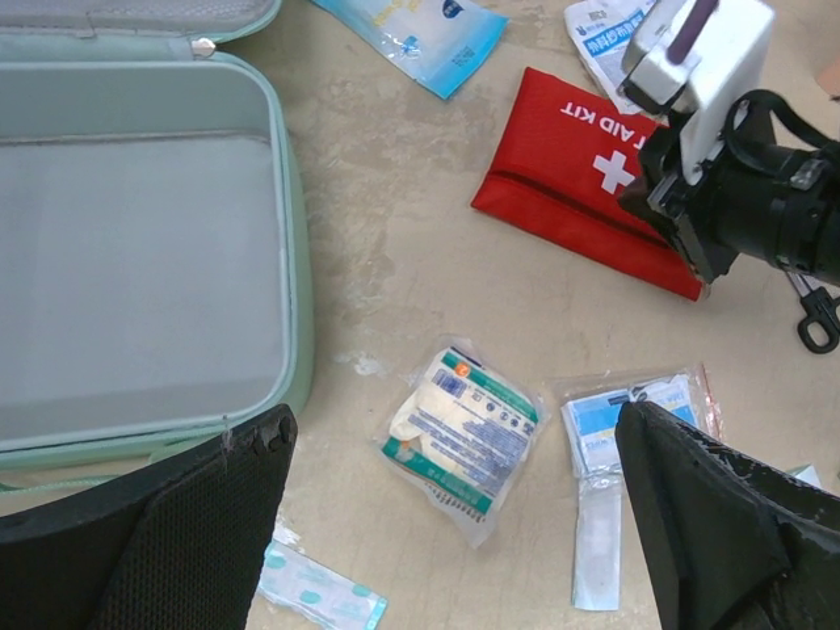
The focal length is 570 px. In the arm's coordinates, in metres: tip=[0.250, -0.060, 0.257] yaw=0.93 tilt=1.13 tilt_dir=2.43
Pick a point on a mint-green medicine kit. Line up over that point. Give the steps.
Mint-green medicine kit: at (122, 309)
Going straight down, the gripper lands at: (426, 459)
Gap right in the picture: about -0.200 m
Gap up in the picture: about 0.091 m
Picture right, in the arm's axes = (cos(yaw), sin(yaw)) = (cos(0.93), sin(0.93)) = (0.598, 0.802)
Picture up, in the arm's axes = (-sin(yaw), cos(yaw)) = (-0.802, 0.598)
Move = gap right * picture right + gap up * picture up = -0.200 * (0.598, 0.802) + 0.091 * (-0.802, 0.598) = (-0.193, -0.106) m
Target = tip + move = (0.250, -0.060) + (-0.193, -0.106) = (0.057, -0.166) m
Distance to move = sqrt((-0.193)^2 + (-0.106)^2) = 0.220 m
Lined up before the move (within 0.02 m)? 0.220 >= 0.02, so no
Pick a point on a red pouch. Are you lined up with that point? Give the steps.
Red pouch: at (563, 169)
Going straight down, the gripper lands at: (426, 459)
Gap right in the picture: about 0.093 m
Gap up in the picture: about 0.210 m
Picture right, in the arm's axes = (cos(yaw), sin(yaw)) = (cos(0.93), sin(0.93)) = (0.598, 0.802)
Picture up, in the arm's axes = (-sin(yaw), cos(yaw)) = (-0.802, 0.598)
Move = gap right * picture right + gap up * picture up = 0.093 * (0.598, 0.802) + 0.210 * (-0.802, 0.598) = (-0.113, 0.200) m
Target = tip + move = (0.250, -0.060) + (-0.113, 0.200) = (0.137, 0.140) m
Distance to move = sqrt((-0.113)^2 + 0.200^2) = 0.230 m
Lined up (within 0.02 m)? 0.230 >= 0.02, so no
